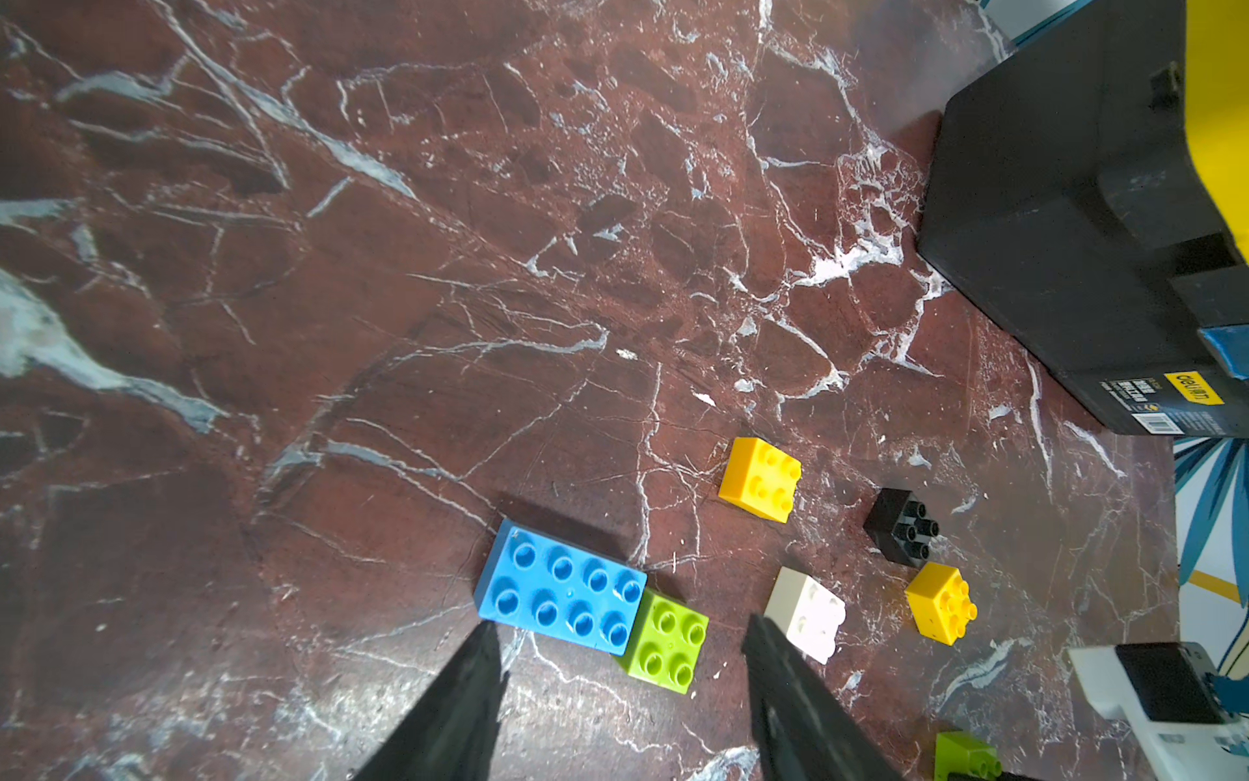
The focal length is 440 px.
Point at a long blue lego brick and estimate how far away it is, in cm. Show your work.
Position in the image: (553, 589)
Edges: (485, 565), (633, 623)
Apparent size = sqrt((633 - 485)**2 + (623 - 565)**2) = 159 px
Physical size ~ 6.5 cm
Distance from the camera = focal length * physical size / apparent size = 440 * 6.5 / 159 = 18.0 cm
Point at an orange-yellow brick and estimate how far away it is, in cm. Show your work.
Position in the image: (761, 476)
Edges: (727, 468), (795, 487)
Apparent size = sqrt((795 - 727)**2 + (487 - 468)**2) = 71 px
Physical size ~ 3.6 cm
Distance from the camera = focal length * physical size / apparent size = 440 * 3.6 / 71 = 22.3 cm
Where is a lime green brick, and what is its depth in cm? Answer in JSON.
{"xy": [670, 630], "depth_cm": 18.7}
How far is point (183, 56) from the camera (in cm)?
15.2
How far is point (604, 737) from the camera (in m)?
0.194
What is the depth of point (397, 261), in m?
0.176
